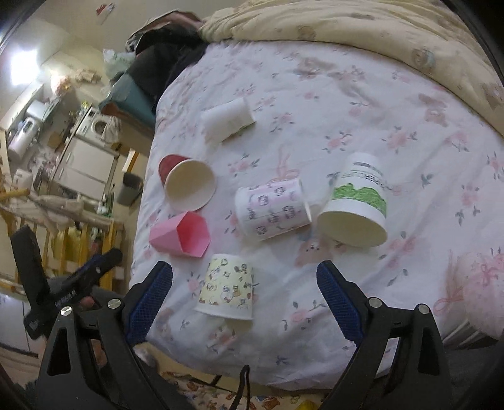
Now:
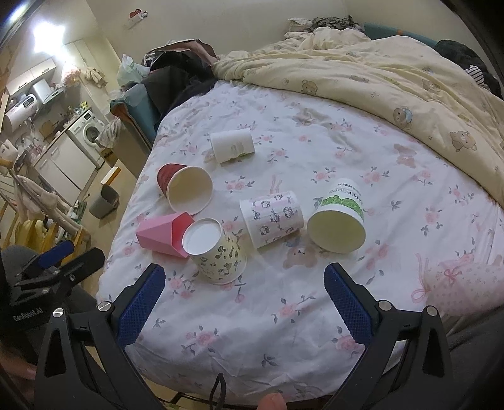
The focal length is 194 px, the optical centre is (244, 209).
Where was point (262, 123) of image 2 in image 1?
[261, 83]
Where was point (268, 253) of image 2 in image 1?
[279, 248]
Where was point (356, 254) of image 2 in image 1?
[377, 250]
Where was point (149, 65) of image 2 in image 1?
[133, 49]
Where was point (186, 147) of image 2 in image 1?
[185, 128]
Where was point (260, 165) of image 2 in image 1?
[264, 137]
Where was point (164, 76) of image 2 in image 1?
[150, 57]
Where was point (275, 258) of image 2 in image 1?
[287, 252]
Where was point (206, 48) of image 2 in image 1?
[187, 16]
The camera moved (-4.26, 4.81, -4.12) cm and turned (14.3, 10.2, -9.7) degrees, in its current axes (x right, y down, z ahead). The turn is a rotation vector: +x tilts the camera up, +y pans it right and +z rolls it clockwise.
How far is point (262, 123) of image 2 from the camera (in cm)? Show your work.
Match in image 1: (261, 83)
Lens distortion: too large to triangulate
Depth by eye ≈ 47.1 cm
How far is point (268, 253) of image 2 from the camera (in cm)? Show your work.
Match in image 1: (279, 248)
Lens distortion: small
With the camera's turn undone = (279, 248) rotated by (-14.3, -10.2, 9.7) degrees = (234, 304)
Parallax in y = 304 - 253 = 51 px
Pixels from centre = 304 - 209 = 95 px
Depth = (focal length × move down - pixels from centre × move ahead) / parallax = (194 × 4.81 - 95 × (-4.12)) / 51 = (933.14 - (-391.4)) / 51 = 1324.54 / 51 = 26.0 cm
